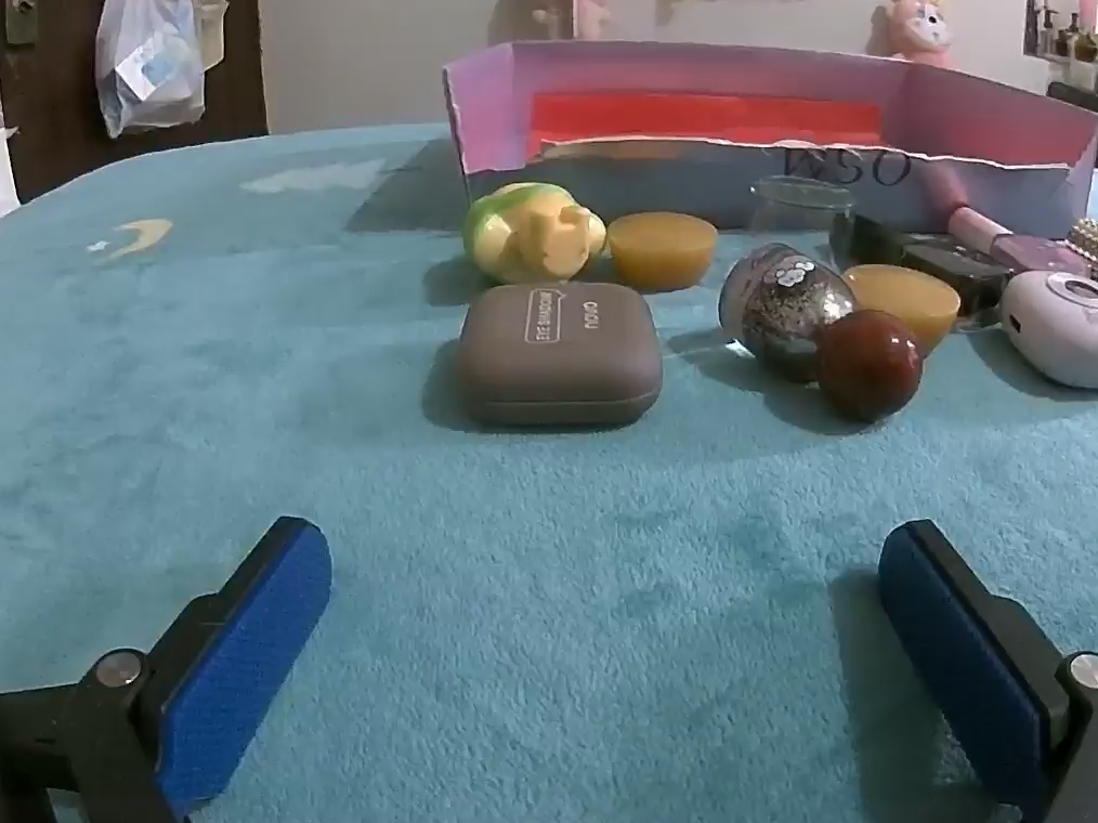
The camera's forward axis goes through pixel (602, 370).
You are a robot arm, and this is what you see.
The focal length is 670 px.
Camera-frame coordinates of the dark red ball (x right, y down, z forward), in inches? (2.4, 0.2, 5.7)
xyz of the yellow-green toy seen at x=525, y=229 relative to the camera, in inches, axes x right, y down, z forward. (-0.9, -1.3, 7.9)
